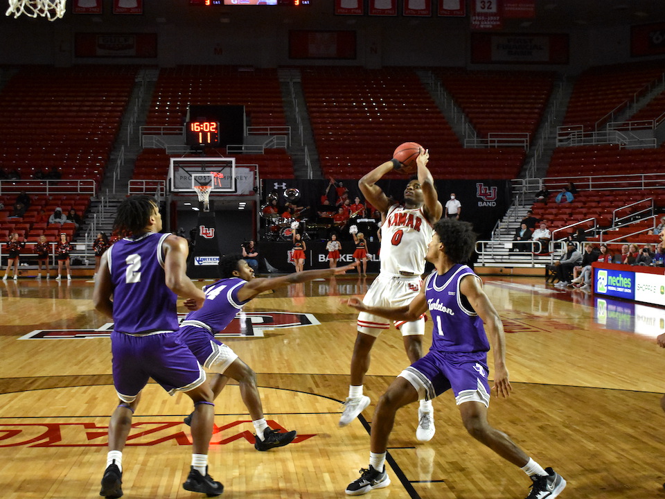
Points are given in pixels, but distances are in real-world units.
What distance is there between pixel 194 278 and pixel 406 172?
16191mm

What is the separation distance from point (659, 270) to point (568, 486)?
1077cm

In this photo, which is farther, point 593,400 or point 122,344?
point 593,400

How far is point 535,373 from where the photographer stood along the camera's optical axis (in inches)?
290

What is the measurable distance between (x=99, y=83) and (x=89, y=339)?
2429cm

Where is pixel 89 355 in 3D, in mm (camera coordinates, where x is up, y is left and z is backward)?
(-1284, 2941, -8236)

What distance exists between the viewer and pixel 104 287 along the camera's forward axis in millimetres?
3886

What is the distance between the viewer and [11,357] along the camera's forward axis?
810 centimetres

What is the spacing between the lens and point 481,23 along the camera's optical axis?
83.3 ft

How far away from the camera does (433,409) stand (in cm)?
585

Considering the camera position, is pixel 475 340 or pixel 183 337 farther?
pixel 183 337

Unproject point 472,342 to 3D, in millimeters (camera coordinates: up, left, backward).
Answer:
(-518, -785, -3874)

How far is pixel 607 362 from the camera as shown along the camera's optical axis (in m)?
8.03

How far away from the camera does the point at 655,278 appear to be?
1360 cm

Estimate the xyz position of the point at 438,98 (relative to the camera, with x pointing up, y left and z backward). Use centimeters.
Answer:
(685, -478, -3125)

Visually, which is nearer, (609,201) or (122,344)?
(122,344)

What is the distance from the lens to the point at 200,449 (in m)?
3.94

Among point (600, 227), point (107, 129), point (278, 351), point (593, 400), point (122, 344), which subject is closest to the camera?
point (122, 344)

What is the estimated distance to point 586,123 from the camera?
28.9 meters

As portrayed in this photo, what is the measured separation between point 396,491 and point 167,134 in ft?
83.6

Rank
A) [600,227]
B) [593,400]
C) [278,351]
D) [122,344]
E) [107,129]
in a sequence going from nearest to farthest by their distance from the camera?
[122,344] < [593,400] < [278,351] < [600,227] < [107,129]

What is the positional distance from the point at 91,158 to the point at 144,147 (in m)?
2.16

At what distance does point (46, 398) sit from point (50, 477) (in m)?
2.12
